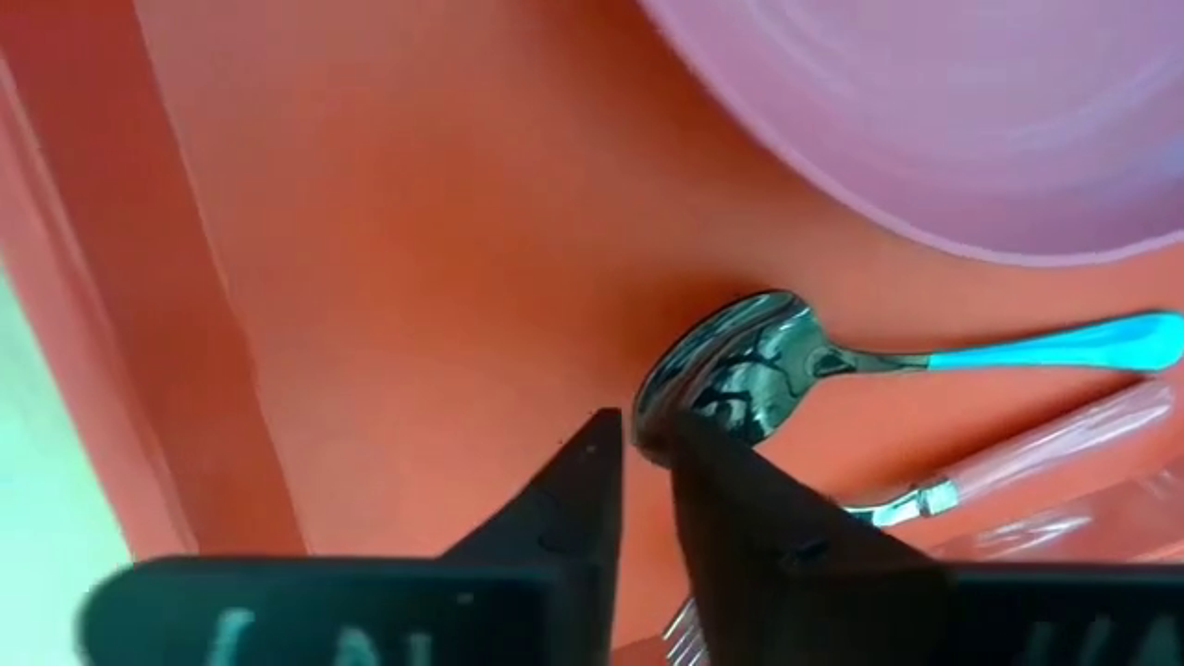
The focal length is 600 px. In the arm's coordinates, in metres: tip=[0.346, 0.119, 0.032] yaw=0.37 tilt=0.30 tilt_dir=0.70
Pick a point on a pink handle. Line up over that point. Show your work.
Pink handle: pixel (1099, 426)
Where the gripper would land: (627, 416)
Gap right in the image ~ 0.172 m
Gap up in the image ~ -0.031 m
Image right, in the arm's axes = (cos(yaw), sin(yaw)) = (cos(0.37), sin(0.37)) = (0.932, 0.362)
Image up, in the arm's axes = (-sin(yaw), cos(yaw)) = (-0.362, 0.932)
Move = gap right * image right + gap up * image up = 0.172 * (0.932, 0.362) + (-0.031) * (-0.362, 0.932) = (0.172, 0.033) m
New position = tip + move = (0.346, 0.119) + (0.172, 0.033) = (0.518, 0.152) m
Distance to move = sqrt(0.172**2 + 0.033**2) = 0.175 m
Lined up already (within 0.02 m)? 0.175 >= 0.02, so no
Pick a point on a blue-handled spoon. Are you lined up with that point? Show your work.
Blue-handled spoon: pixel (737, 372)
Where the gripper would land: (627, 416)
Gap right in the image ~ 0.024 m
Gap up in the image ~ 0.007 m
Image right, in the arm's axes = (cos(yaw), sin(yaw)) = (cos(0.37), sin(0.37)) = (0.932, 0.362)
Image up, in the arm's axes = (-sin(yaw), cos(yaw)) = (-0.362, 0.932)
Move = gap right * image right + gap up * image up = 0.024 * (0.932, 0.362) + 0.007 * (-0.362, 0.932) = (0.020, 0.015) m
New position = tip + move = (0.346, 0.119) + (0.020, 0.015) = (0.366, 0.134) m
Distance to move = sqrt(0.020**2 + 0.015**2) = 0.025 m
Lined up (within 0.02 m)? 0.025 >= 0.02, so no
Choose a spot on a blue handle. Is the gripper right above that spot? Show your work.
Blue handle: pixel (1133, 343)
Where the gripper would land: (627, 416)
Gap right in the image ~ 0.174 m
Gap up in the image ~ -0.003 m
Image right, in the arm's axes = (cos(yaw), sin(yaw)) = (cos(0.37), sin(0.37)) = (0.932, 0.362)
Image up, in the arm's axes = (-sin(yaw), cos(yaw)) = (-0.362, 0.932)
Move = gap right * image right + gap up * image up = 0.174 * (0.932, 0.362) + (-0.003) * (-0.362, 0.932) = (0.163, 0.060) m
New position = tip + move = (0.346, 0.119) + (0.163, 0.060) = (0.509, 0.179) m
Distance to move = sqrt(0.163**2 + 0.060**2) = 0.174 m
Lined up (within 0.02 m)? 0.174 >= 0.02, so no
